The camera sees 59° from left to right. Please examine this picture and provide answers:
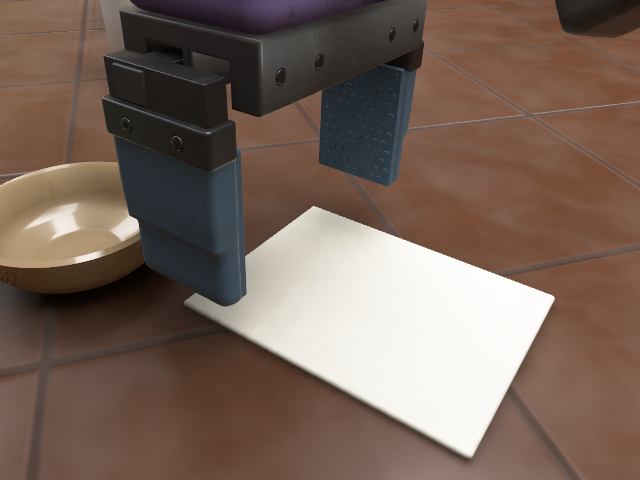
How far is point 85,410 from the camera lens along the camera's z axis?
0.595 ft

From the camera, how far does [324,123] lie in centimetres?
25.5

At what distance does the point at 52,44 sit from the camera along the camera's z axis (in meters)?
0.507

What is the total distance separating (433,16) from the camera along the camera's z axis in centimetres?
61.7

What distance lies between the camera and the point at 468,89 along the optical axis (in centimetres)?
43.1

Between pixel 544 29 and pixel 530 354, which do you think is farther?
pixel 544 29

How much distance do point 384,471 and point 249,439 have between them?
4.2cm

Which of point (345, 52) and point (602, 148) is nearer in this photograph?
point (345, 52)

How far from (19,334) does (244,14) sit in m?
0.149

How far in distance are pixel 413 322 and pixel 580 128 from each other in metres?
0.236

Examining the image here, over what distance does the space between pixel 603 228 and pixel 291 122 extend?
199 mm

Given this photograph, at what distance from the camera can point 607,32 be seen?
0.384ft

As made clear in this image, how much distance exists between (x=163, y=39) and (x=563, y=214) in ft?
0.705

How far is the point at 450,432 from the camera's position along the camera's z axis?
173 mm

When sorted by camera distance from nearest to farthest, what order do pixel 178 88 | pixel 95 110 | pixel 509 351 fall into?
pixel 178 88 < pixel 509 351 < pixel 95 110

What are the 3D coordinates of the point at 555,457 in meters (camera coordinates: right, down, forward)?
(0.071, 0.066, 0.170)

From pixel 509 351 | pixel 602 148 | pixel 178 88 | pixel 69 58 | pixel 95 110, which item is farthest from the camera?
pixel 69 58

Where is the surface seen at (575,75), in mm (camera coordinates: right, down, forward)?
(210, -135, 462)

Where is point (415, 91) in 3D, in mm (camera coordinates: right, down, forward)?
(72, -112, 425)

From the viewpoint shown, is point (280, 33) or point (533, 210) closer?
point (280, 33)

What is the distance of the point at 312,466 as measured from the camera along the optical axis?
0.166m

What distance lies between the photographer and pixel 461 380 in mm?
190

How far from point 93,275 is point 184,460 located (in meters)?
0.079
